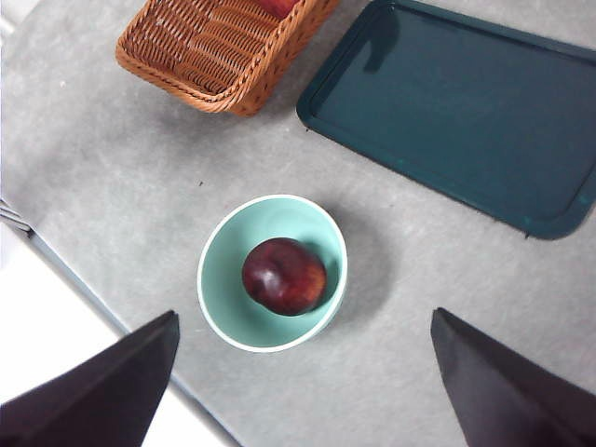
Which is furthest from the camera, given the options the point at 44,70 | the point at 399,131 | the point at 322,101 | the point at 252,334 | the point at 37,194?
the point at 44,70

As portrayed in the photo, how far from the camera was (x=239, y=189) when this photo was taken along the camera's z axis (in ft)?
1.36

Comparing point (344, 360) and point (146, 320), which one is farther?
point (146, 320)

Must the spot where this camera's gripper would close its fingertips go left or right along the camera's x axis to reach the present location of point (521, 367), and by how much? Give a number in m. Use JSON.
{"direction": "right", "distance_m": 0.043}

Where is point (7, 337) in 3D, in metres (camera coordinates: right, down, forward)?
(-0.314, 0.122, 0.444)

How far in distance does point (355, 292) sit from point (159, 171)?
0.26 metres

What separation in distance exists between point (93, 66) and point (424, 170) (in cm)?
46.3

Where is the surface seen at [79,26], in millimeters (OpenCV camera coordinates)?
(-324, -281, 604)

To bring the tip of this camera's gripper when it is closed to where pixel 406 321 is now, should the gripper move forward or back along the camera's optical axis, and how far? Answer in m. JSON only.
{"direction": "forward", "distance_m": 0.198}

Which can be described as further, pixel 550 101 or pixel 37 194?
pixel 37 194

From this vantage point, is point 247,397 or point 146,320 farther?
point 146,320

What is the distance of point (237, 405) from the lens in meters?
0.34

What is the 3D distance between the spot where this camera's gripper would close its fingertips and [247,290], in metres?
0.20

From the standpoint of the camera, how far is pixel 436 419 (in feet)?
0.96

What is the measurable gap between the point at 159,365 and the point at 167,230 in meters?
0.34

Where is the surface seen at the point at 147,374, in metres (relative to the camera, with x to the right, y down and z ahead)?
(-0.038, 0.037, 0.102)

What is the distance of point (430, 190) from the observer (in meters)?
0.35

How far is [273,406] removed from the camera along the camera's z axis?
13.06 inches

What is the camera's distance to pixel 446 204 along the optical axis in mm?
342

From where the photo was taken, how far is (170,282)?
0.40 meters

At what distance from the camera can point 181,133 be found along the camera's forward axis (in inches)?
18.38

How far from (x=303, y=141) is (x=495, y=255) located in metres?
0.20

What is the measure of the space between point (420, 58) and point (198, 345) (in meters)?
0.33

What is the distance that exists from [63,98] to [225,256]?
383mm

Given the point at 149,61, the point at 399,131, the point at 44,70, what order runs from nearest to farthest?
the point at 399,131
the point at 149,61
the point at 44,70

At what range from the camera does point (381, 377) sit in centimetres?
31.3

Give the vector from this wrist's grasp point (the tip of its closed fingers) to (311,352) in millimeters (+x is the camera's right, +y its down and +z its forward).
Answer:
(4, 75, 214)
